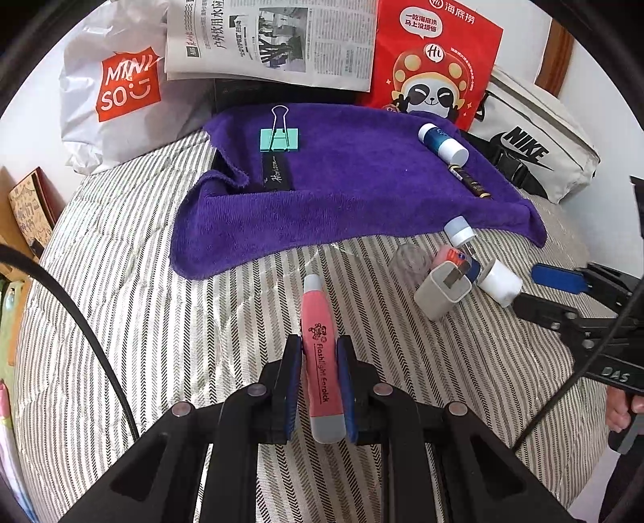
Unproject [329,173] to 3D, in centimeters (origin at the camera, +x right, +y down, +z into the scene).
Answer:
(1.2, -10.2, 22.4)

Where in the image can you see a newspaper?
(274, 40)

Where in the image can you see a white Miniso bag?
(117, 93)

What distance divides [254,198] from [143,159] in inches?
9.50

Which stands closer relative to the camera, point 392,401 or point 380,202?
point 392,401

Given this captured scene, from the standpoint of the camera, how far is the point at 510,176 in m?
0.306

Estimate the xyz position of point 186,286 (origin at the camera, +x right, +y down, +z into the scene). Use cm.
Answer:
(-8.8, 0.5, 15.2)

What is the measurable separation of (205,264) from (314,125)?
235mm

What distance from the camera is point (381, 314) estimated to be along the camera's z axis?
153 millimetres

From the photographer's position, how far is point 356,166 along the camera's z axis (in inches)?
9.34

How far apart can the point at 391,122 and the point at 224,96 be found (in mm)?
241

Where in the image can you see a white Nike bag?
(535, 145)

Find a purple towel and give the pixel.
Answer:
[362, 189]

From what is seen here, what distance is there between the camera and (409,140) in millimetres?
300

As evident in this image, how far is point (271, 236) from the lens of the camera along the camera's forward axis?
16.4cm

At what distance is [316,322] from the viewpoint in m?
0.124

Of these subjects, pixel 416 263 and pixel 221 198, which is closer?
pixel 221 198

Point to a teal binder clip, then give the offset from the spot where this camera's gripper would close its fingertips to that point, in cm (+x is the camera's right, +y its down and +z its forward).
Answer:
[279, 139], offset (-4.1, -18.7, 10.6)

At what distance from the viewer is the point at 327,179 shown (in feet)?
0.716

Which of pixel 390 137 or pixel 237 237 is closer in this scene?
pixel 237 237

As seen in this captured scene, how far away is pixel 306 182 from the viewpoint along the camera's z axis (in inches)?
8.37

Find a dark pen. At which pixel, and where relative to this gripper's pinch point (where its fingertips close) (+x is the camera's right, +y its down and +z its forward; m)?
[471, 183], offset (0.189, -0.151, 0.112)

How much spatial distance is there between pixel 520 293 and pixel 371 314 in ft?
0.359
